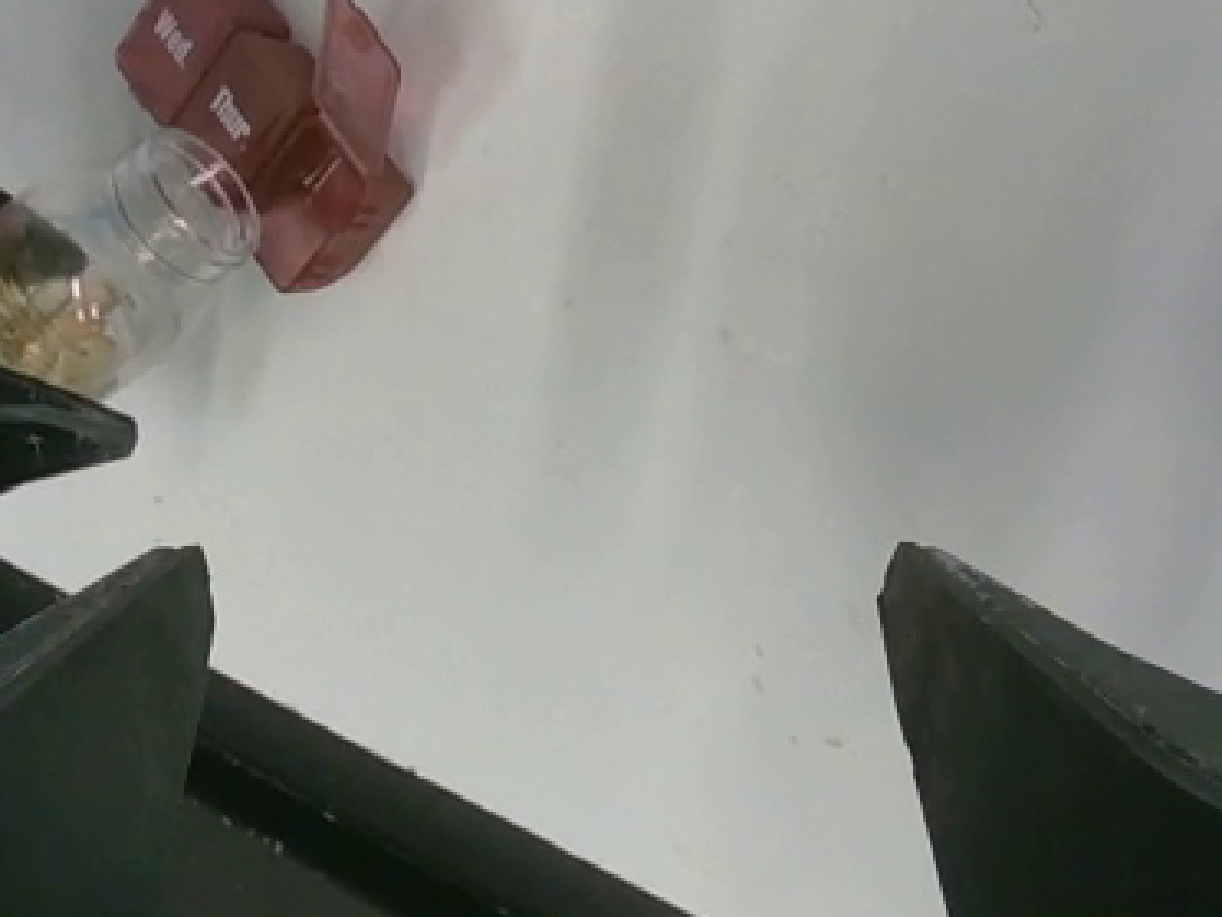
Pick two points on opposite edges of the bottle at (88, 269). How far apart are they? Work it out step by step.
Real size ≈ 4.7 cm
Edge pixels: (28, 195), (159, 355)
Size in the image = √((159 - 28)² + (355 - 195)²) = 207 px
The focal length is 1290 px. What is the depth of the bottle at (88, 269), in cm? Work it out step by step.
Distance = focal length × real size / size in the image = 1290 × 4.7 / 207 = 29.3 cm
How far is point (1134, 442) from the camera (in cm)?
23.9
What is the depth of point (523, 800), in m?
0.323
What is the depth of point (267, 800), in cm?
38.1
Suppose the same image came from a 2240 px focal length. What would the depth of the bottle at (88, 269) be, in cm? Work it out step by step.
Distance = focal length × real size / size in the image = 2240 × 4.7 / 207 = 50.9 cm
